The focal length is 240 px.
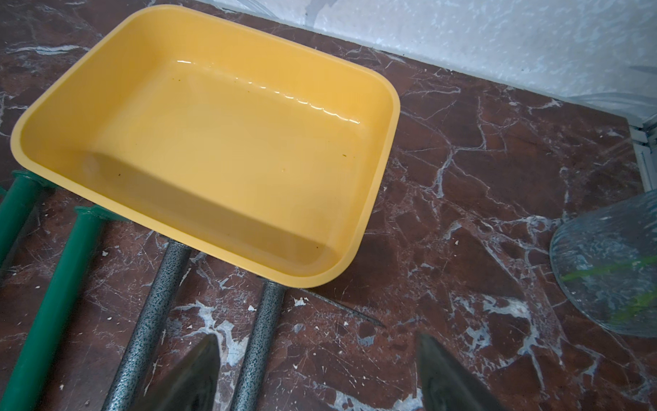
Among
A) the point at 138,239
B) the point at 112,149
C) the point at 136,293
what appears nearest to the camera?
the point at 136,293

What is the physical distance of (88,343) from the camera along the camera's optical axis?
0.729ft

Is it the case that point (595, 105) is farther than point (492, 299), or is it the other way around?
point (595, 105)

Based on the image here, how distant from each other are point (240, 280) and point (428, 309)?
20.5cm

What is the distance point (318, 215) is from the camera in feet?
0.951

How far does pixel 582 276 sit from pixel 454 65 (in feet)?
1.146

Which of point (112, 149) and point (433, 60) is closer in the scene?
point (112, 149)

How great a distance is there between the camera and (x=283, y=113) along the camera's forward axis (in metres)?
0.338

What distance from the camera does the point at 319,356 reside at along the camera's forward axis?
9.44 inches

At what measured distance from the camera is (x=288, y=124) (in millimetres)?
332

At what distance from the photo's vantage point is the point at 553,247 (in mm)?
300

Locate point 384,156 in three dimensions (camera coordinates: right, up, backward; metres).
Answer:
(0.055, 0.046, -0.245)

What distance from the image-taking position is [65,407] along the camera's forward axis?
0.203 m

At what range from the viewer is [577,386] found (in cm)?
25.5

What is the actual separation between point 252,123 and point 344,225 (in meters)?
0.182

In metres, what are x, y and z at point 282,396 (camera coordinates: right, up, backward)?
(-0.043, -0.167, -0.224)

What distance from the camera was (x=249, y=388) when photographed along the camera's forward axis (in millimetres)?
199

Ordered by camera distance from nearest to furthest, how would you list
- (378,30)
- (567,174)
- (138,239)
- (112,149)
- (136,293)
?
(136,293) < (138,239) < (112,149) < (567,174) < (378,30)

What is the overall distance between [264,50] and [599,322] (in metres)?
0.482

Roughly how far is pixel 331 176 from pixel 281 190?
0.065 m

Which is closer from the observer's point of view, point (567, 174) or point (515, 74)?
point (567, 174)

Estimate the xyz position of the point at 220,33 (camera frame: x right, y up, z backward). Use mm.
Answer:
(-144, 212, -313)

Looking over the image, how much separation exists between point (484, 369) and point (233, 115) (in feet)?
1.317
